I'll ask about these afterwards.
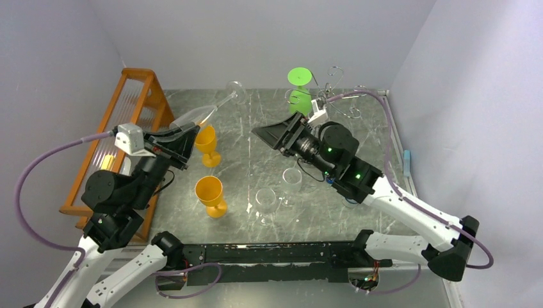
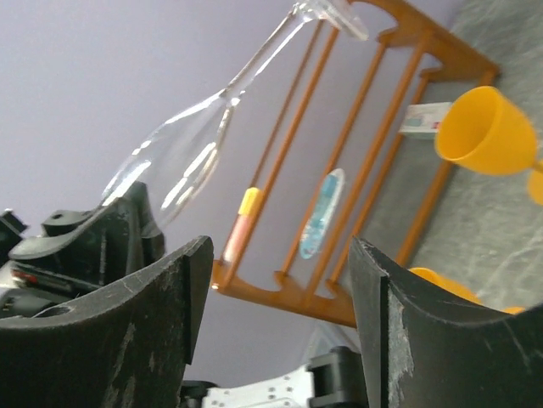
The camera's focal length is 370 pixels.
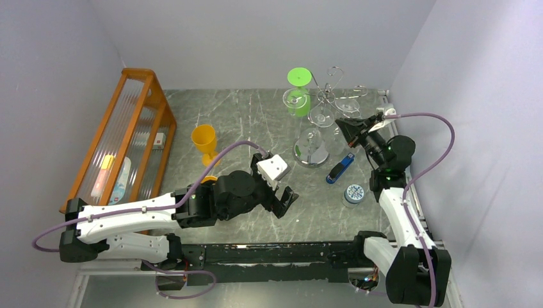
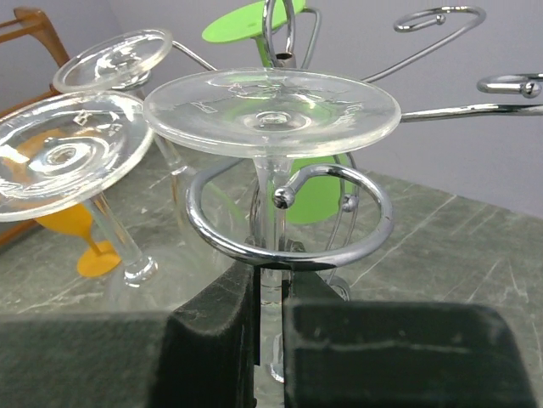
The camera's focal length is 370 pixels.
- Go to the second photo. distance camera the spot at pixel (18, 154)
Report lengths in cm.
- The estimated depth of the spot at pixel (18, 154) from the camera is 62.5 cm.
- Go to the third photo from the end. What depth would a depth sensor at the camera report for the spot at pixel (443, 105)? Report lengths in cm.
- The estimated depth of the spot at pixel (443, 105) from the camera is 59.9 cm.
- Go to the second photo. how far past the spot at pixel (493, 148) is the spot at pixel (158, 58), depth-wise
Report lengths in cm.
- The distance from the camera to the spot at pixel (158, 58) exceeds that to the spot at pixel (493, 148) by 28.9 cm.
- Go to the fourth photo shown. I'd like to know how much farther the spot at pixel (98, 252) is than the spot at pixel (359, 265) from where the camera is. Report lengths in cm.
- The spot at pixel (98, 252) sits deeper in the scene than the spot at pixel (359, 265), by 9.3 cm.
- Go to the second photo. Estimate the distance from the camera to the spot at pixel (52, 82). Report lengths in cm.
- Along the camera's viewing axis, the spot at pixel (52, 82) is 61.6 cm out.
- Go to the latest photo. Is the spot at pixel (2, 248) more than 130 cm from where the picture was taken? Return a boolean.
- false
